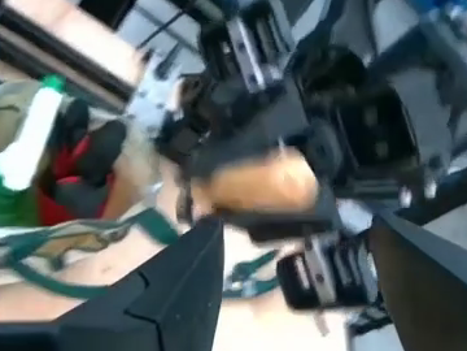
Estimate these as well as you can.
Input: Would the light wooden handle near (x=253, y=182) remain out ahead of the end effector after it moves 4 centimetres forward?
Output: Yes.
